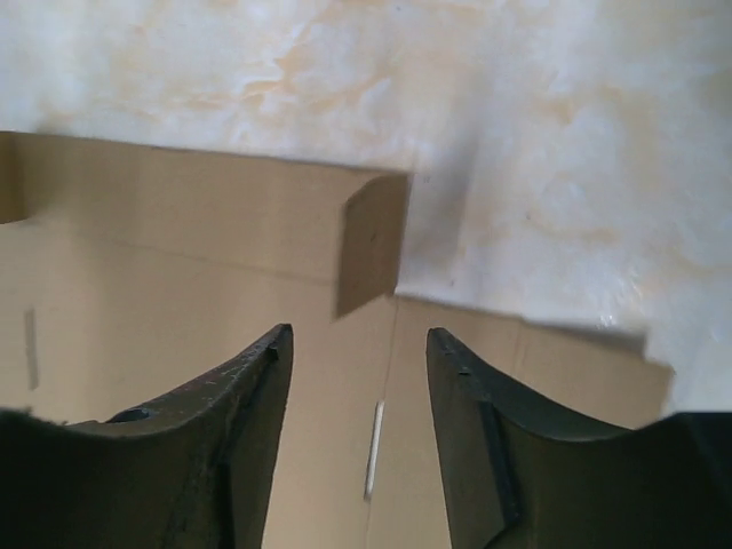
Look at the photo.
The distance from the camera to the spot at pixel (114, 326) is 0.291m.
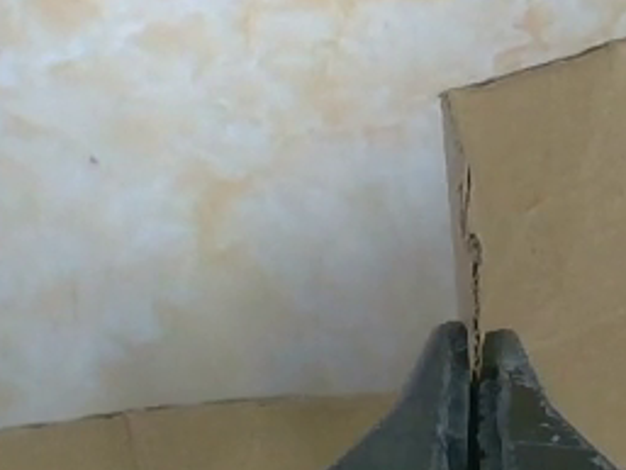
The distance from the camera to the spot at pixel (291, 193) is 0.384m.
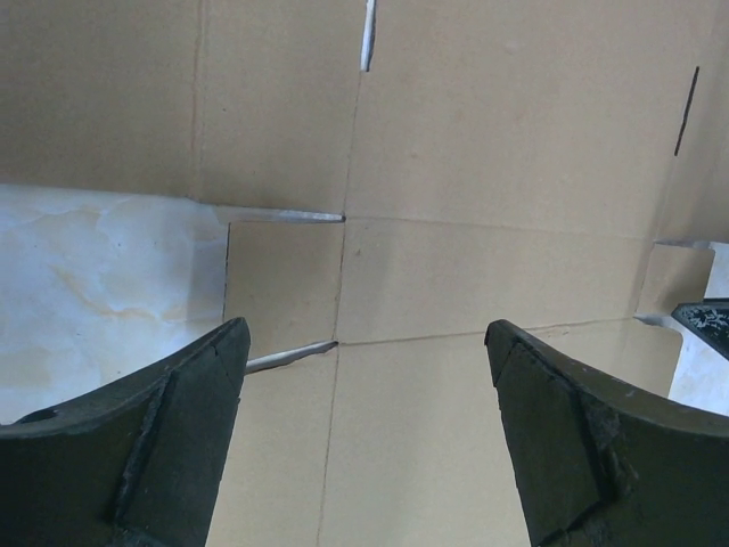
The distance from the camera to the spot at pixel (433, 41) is 0.197m.
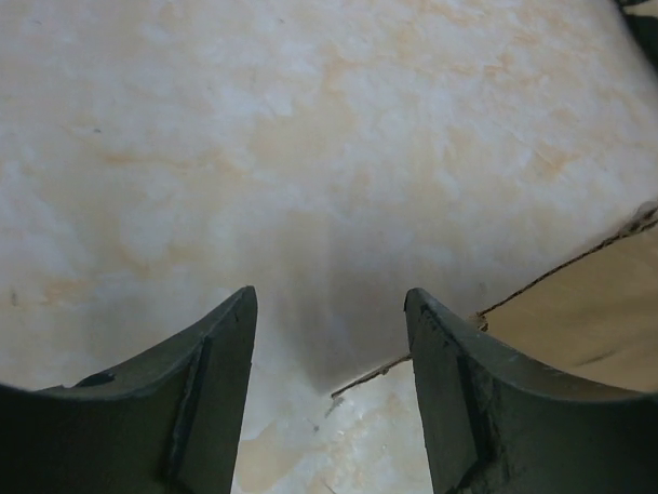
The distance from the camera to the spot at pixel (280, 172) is 0.253m.
